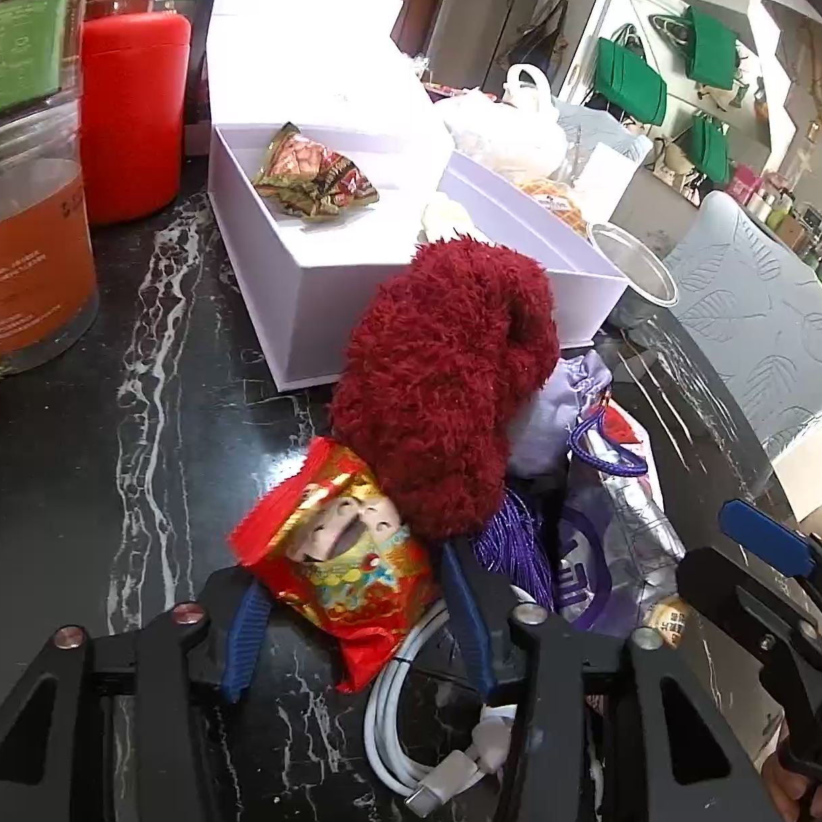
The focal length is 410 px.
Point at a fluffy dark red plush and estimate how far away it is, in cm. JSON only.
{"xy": [455, 341], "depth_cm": 10.3}
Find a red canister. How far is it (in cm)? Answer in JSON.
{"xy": [141, 116], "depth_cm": 17.7}
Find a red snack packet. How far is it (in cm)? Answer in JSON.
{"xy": [324, 541], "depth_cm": 9.8}
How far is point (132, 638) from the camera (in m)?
0.072
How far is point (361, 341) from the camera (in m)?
0.117
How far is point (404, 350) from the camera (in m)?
0.103
